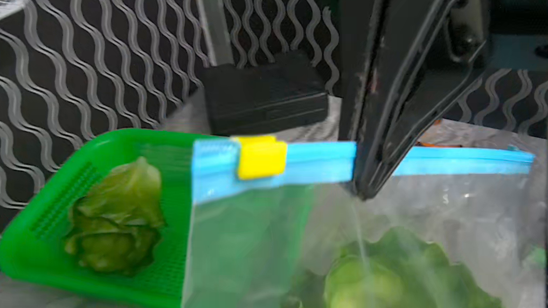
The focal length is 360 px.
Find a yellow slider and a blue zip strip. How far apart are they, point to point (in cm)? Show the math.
Yellow slider: at (263, 158), depth ≈ 10.1 cm
Blue zip strip: at (319, 162), depth ≈ 11.2 cm
Offset across the image ≈ 1.6 cm
Depth offset = 11.2 - 10.1 = 1.1 cm
Straight-line distance = √(offset across the image² + depth offset²) = √(1.6² + 1.1²) = 1.9 cm
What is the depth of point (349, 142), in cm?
11.9
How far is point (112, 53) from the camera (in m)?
0.649
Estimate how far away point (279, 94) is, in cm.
69.0
